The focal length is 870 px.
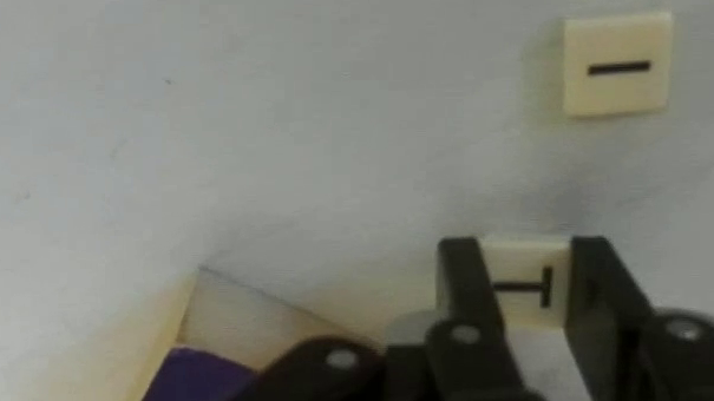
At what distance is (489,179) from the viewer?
171 millimetres

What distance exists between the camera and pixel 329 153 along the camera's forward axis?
0.169 metres

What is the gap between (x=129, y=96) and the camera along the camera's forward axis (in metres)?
0.165

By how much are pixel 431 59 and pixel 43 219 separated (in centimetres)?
8.7

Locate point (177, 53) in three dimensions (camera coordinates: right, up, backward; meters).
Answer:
(-0.033, 0.027, -0.160)

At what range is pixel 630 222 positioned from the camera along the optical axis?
0.175 m

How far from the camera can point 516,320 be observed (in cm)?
17.4

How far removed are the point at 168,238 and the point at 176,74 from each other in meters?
0.037

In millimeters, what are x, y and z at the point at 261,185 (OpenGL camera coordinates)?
(-19, 3, -174)

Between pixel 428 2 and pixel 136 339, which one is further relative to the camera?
pixel 136 339

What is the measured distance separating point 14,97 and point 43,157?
0.013 metres

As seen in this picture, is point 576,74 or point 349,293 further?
point 349,293

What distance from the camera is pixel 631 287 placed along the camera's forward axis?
144mm

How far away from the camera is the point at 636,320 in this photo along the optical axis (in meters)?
0.134

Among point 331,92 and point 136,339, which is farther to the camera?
point 136,339

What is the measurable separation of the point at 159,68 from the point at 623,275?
0.092 m

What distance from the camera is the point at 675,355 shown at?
121 mm

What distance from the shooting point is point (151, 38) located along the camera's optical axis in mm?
158

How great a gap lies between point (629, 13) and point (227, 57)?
73 mm

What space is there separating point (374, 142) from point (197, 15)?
0.133 ft

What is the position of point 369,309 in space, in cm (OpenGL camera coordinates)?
(0.3, -2.4, -18.9)
